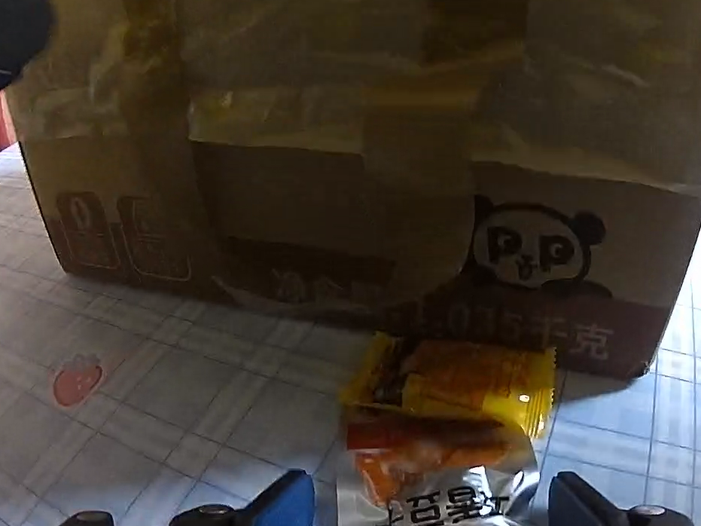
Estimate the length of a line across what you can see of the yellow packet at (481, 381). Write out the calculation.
Physical size ≈ 6.6 cm
Edges: (364, 361), (552, 394)
Size in pixels = √((552 − 364)² + (394 − 361)²) = 191 px
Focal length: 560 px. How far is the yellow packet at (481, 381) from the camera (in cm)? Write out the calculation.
Distance from the camera = focal length × physical size ÷ size in pixels = 560 × 6.6 ÷ 191 = 19.4 cm
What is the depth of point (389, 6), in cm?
13.4
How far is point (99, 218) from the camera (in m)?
0.22
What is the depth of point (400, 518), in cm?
15.0
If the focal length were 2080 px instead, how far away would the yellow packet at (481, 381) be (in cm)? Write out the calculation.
Distance from the camera = focal length × physical size ÷ size in pixels = 2080 × 6.6 ÷ 191 = 71.9 cm
